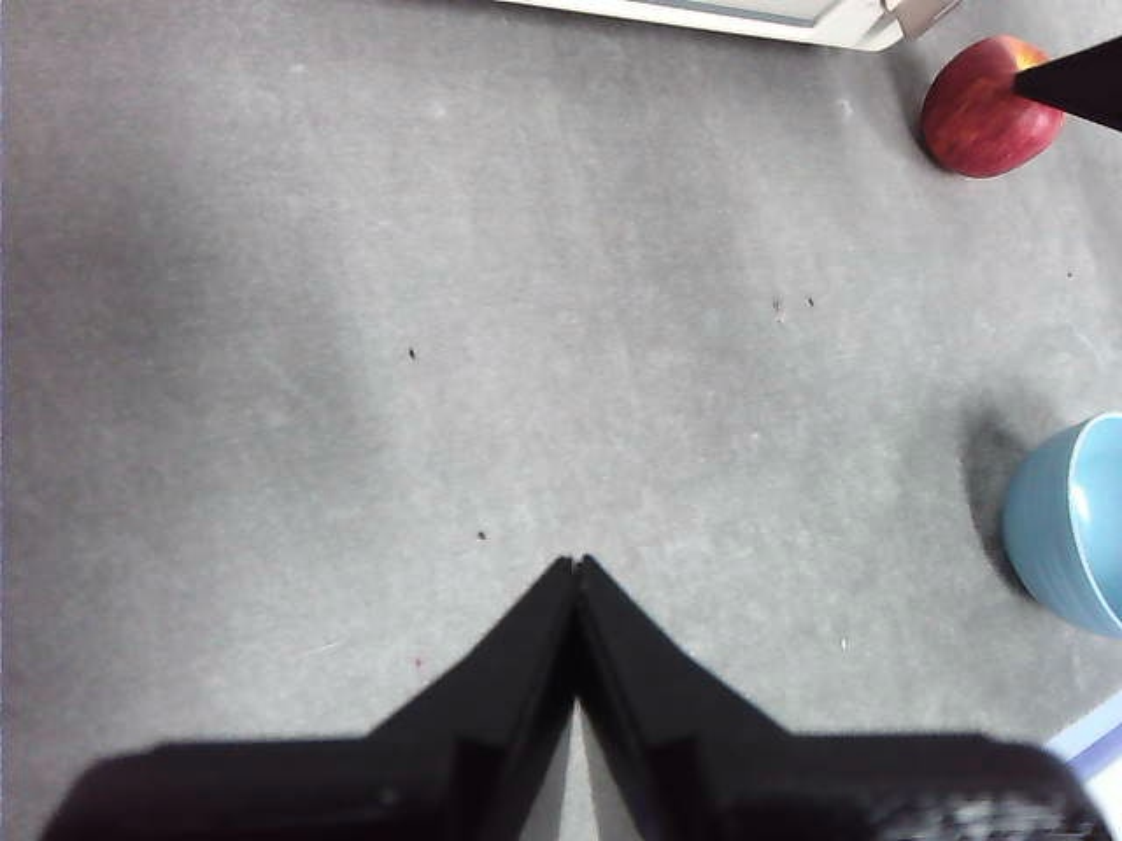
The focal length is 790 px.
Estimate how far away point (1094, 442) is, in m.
0.44
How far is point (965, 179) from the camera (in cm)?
50.1
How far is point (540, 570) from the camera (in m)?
0.31
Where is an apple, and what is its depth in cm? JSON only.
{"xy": [984, 111], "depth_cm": 44.6}
